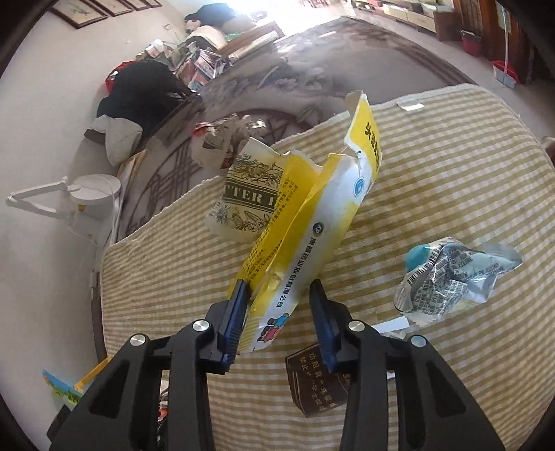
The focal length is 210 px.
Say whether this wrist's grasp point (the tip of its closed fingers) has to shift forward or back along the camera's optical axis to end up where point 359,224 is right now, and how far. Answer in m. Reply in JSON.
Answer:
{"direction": "forward", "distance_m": 0.028}

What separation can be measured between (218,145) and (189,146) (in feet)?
0.63

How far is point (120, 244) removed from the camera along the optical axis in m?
0.36

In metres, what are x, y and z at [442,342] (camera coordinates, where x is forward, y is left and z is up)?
(0.099, -0.112, -0.074)

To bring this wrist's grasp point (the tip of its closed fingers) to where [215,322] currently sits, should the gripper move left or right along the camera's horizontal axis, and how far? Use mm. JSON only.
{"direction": "left", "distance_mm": 28}

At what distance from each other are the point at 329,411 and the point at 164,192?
0.38 meters

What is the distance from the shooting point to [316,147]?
19.9 cm

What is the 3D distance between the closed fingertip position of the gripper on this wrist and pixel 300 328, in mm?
46

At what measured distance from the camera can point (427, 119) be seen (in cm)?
14.8

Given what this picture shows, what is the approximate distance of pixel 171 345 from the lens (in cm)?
6.9

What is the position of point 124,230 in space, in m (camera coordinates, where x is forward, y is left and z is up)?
(0.379, 0.334, 0.007)

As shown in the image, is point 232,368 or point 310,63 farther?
point 310,63

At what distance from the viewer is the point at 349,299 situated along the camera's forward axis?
143 millimetres

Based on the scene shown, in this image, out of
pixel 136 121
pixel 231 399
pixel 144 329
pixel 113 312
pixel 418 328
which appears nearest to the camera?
pixel 418 328

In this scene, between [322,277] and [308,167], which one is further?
[322,277]

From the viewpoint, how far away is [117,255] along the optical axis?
35.2 centimetres

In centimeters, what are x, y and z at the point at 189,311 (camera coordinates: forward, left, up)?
(21.1, 9.7, -8.6)

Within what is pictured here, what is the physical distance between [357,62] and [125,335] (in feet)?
1.89

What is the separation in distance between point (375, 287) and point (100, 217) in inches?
24.19

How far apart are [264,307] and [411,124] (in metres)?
0.20

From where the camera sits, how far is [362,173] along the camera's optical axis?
0.09 meters

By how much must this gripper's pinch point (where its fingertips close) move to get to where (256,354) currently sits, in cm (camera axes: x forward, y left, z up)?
(3.2, 2.0, -6.7)

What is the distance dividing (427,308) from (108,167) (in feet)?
2.93

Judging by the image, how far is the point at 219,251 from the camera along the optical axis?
0.709 feet

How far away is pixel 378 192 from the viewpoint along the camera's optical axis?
156 millimetres

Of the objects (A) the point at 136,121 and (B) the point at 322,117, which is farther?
(A) the point at 136,121

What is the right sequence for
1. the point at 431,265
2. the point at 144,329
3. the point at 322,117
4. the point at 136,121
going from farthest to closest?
the point at 136,121, the point at 144,329, the point at 322,117, the point at 431,265
